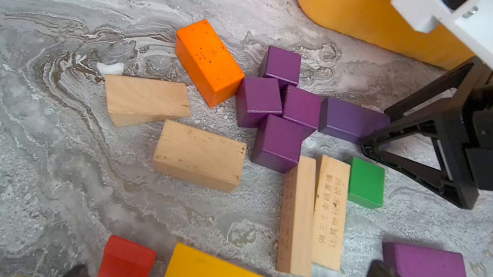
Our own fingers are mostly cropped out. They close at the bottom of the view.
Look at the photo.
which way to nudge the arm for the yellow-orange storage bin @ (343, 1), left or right Right.
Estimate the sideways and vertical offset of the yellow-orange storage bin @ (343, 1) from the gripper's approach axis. Right: 10.3 centimeters, up: 6.0 centimeters.
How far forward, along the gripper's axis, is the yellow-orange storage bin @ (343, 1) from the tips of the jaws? ~20.9 centimeters.
